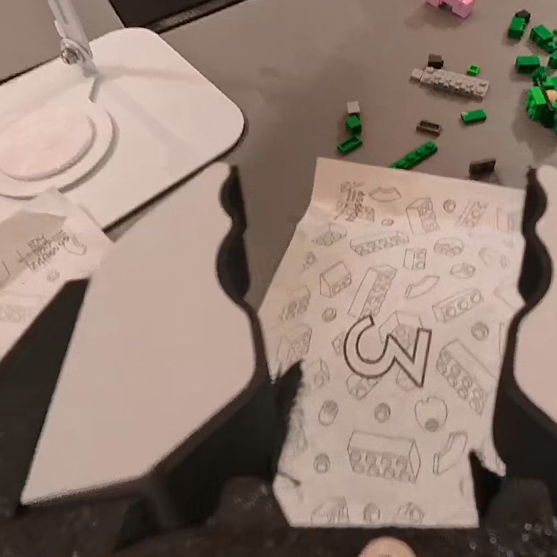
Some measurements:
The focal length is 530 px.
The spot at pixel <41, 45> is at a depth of 0.449 meters.
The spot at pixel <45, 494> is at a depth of 0.070 meters.
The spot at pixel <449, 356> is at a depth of 0.227 meters.
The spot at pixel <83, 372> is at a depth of 0.082 meters.
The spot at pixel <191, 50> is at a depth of 0.418 meters.
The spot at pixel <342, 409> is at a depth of 0.239 meters.
